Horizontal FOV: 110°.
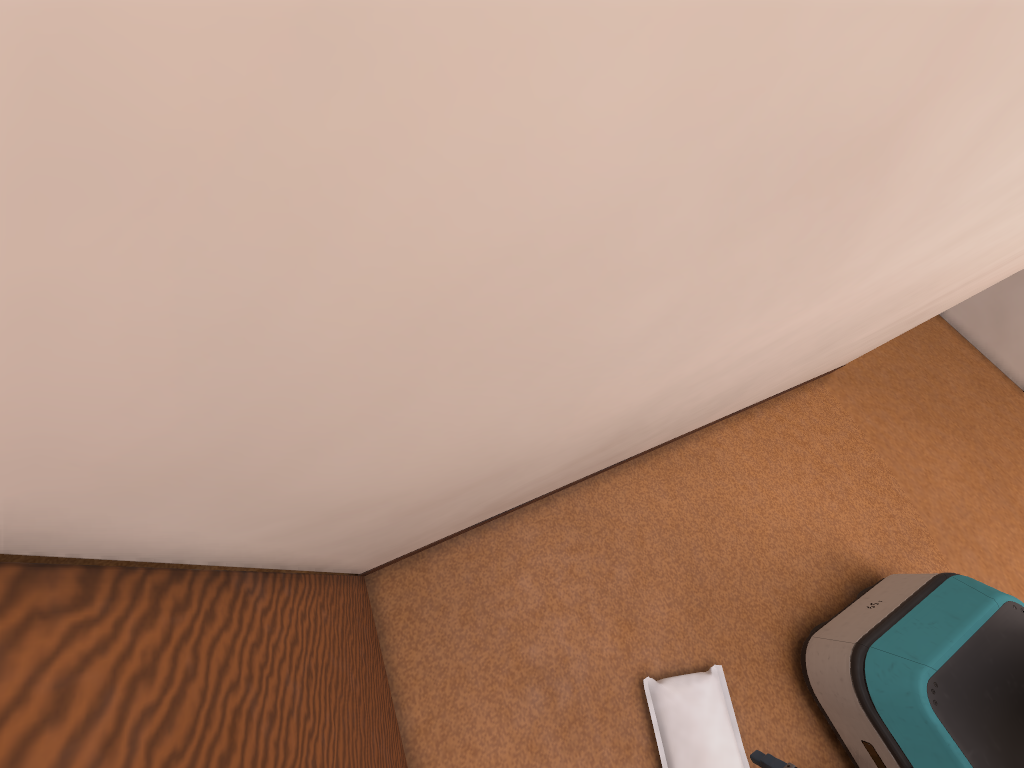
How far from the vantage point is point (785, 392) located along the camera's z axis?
133.4 centimetres

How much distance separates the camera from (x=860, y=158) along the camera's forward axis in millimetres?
164

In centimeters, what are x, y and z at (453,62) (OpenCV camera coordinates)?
(-1.2, -6.4, 7.2)

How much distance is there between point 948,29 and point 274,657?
59.4 centimetres

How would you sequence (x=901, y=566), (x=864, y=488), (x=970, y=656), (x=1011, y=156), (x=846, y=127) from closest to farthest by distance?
(x=846, y=127) < (x=1011, y=156) < (x=970, y=656) < (x=901, y=566) < (x=864, y=488)

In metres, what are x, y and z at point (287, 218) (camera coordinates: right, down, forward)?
(-0.053, -0.039, 0.085)

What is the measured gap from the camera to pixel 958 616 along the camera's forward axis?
2.642 ft

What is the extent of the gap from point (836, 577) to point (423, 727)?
3.897 feet

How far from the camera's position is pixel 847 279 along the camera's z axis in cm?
33.4

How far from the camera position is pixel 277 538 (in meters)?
0.309

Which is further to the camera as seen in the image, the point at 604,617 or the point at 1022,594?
the point at 1022,594

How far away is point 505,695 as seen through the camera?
31.91 inches

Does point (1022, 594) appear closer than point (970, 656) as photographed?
No

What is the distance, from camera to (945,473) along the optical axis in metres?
1.303

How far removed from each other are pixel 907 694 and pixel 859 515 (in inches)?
23.57

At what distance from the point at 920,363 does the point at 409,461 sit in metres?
2.257

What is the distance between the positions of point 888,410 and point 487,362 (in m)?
1.917

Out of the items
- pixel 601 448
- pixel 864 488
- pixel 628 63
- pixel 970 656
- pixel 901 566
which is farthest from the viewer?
pixel 864 488

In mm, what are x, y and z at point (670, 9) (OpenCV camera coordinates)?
(35, -83, 79)

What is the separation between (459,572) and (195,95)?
1001mm

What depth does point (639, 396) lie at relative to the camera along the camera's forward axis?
1.325 ft

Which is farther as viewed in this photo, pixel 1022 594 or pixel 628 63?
pixel 1022 594

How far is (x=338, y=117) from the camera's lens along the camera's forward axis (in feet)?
0.236
